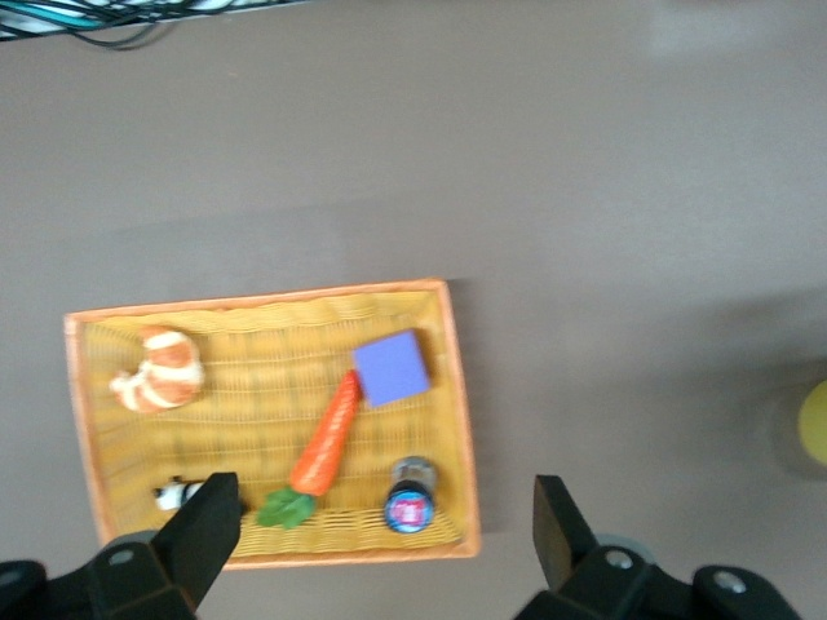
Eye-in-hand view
the whole tray located at column 80, row 388 real width - 28.0 centimetres.
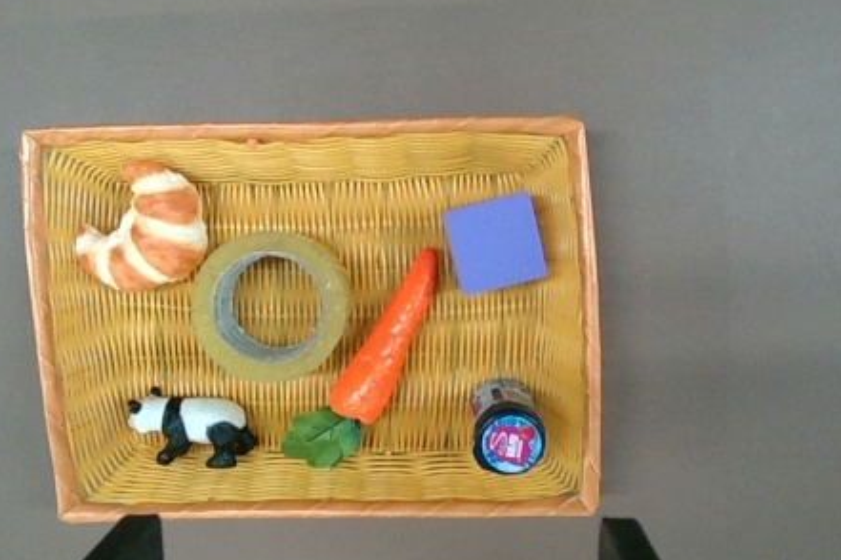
the tape located at column 212, row 311 real width - 11.7 centimetres.
